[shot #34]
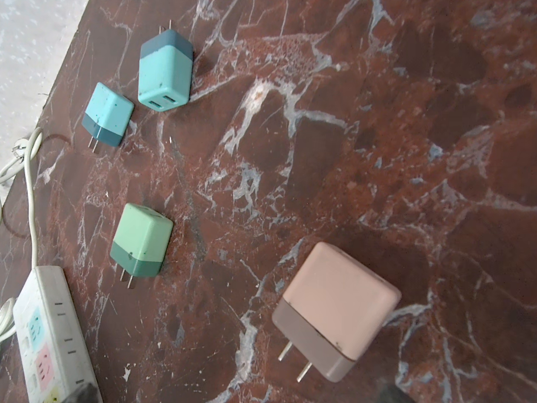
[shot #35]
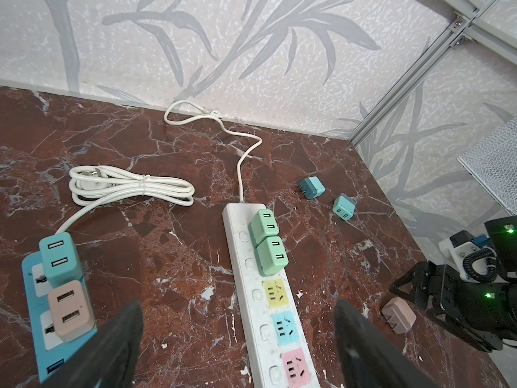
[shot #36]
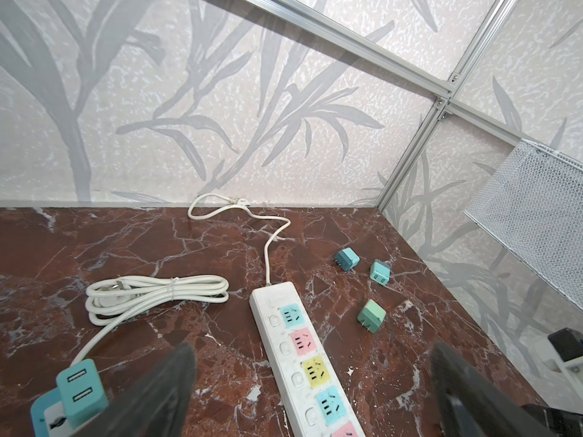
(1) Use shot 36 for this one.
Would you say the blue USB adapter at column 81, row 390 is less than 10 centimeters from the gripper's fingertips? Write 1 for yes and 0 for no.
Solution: 0
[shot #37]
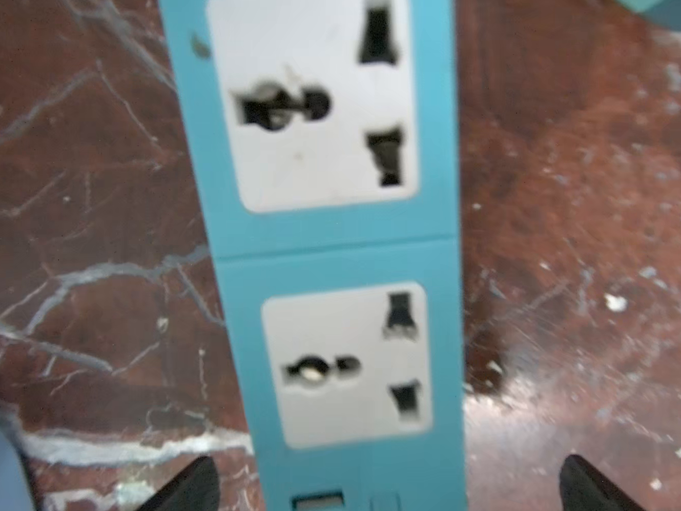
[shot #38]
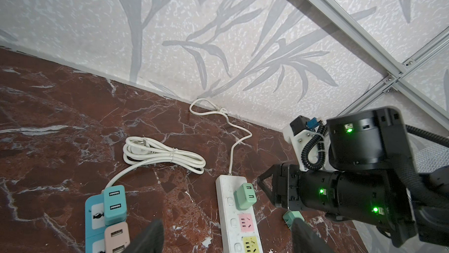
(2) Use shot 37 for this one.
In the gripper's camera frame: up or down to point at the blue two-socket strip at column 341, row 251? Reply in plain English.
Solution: Shift up, then it points at the blue two-socket strip at column 341, row 251.
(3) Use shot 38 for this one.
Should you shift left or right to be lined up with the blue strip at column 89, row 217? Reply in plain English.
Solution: Pretty sure it's left.
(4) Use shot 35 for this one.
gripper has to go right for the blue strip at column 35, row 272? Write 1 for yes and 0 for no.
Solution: 0
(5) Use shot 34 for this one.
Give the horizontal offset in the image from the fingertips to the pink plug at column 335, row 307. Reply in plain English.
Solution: Best guess: 4.7 centimeters to the right.
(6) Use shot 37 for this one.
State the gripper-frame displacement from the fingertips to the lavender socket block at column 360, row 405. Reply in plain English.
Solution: Estimate: 0.6 centimeters to the left, 2.9 centimeters up and 0.3 centimeters back.
